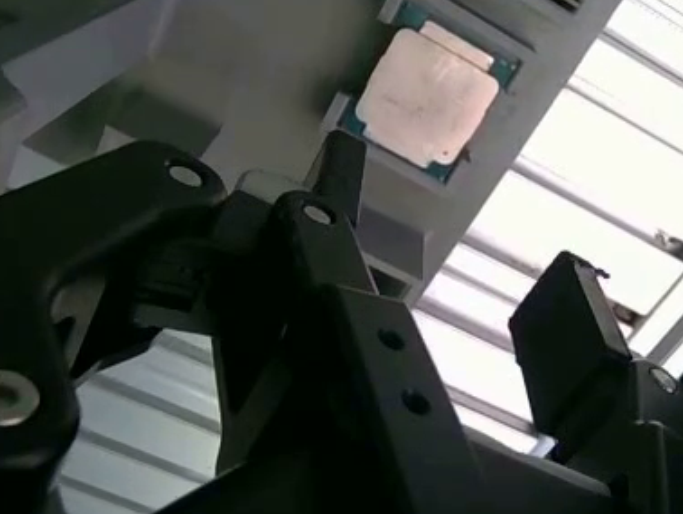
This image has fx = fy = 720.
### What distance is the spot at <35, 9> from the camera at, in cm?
27.6

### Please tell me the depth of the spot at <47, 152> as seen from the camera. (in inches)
11.9

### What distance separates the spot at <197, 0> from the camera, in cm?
26.7

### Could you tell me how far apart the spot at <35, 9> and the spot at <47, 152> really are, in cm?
5.7

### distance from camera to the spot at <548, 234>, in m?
0.305

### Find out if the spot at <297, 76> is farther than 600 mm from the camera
nope

